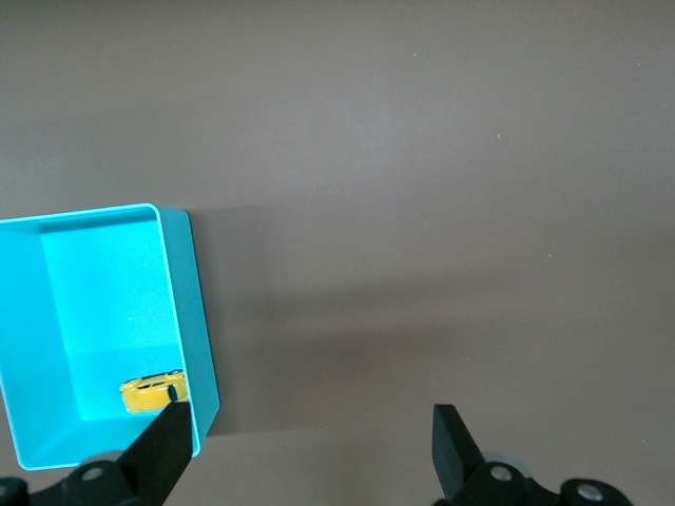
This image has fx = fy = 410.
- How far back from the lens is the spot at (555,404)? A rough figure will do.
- It's 58 cm away.
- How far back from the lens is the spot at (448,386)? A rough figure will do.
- It's 58 cm away.
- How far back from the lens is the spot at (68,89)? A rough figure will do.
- It's 55 cm away.
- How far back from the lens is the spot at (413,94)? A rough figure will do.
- It's 53 cm away.
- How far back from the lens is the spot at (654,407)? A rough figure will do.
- It's 57 cm away.
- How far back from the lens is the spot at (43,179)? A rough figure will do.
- It's 57 cm away.
